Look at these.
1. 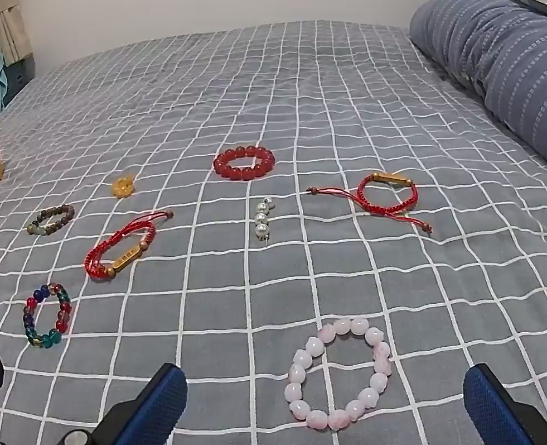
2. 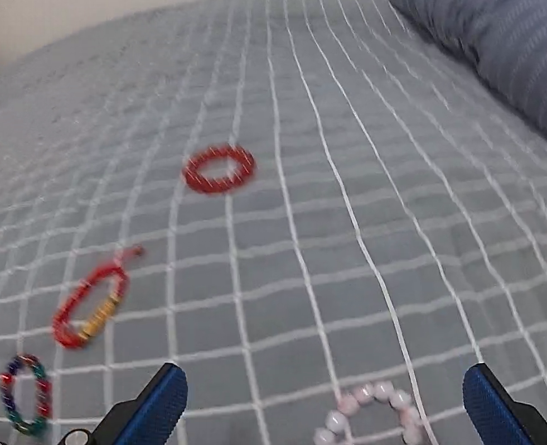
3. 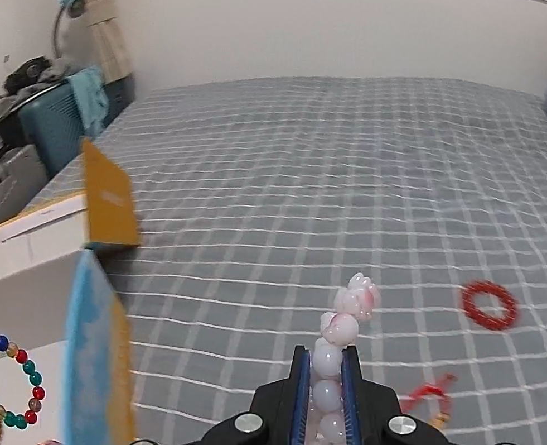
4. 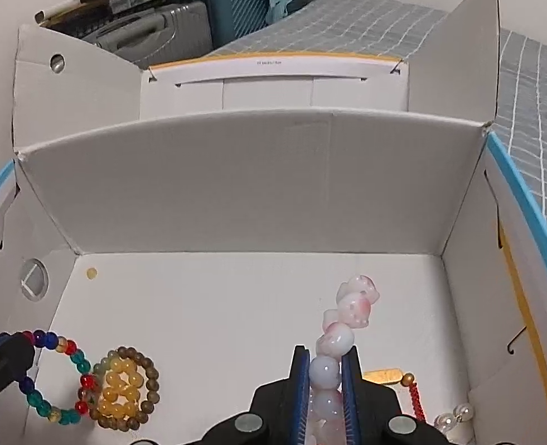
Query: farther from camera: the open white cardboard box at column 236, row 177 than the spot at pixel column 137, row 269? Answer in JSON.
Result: {"answer": false}
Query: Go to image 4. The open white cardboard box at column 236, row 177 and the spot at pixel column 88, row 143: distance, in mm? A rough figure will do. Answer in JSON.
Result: {"answer_mm": 107}
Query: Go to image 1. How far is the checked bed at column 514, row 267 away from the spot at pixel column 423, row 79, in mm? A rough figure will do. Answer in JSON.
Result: {"answer_mm": 639}
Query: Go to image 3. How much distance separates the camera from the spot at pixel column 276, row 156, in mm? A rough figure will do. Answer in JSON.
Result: {"answer_mm": 746}
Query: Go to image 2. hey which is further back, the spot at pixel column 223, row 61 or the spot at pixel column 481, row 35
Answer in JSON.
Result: {"answer": "spot at pixel column 223, row 61"}
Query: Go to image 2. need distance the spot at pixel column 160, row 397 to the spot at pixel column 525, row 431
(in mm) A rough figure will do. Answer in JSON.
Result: {"answer_mm": 103}
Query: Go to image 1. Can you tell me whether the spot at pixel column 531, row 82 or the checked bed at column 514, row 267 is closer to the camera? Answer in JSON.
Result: {"answer": "checked bed at column 514, row 267"}
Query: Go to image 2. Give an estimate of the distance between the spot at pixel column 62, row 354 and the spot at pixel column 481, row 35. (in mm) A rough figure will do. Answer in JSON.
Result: {"answer_mm": 703}
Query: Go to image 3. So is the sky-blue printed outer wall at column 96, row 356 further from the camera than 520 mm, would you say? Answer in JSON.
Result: {"answer": false}
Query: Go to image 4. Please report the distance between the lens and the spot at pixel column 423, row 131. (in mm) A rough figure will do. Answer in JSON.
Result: {"answer_mm": 179}
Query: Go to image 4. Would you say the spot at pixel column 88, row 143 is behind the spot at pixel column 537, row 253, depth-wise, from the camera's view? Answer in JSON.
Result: {"answer": true}
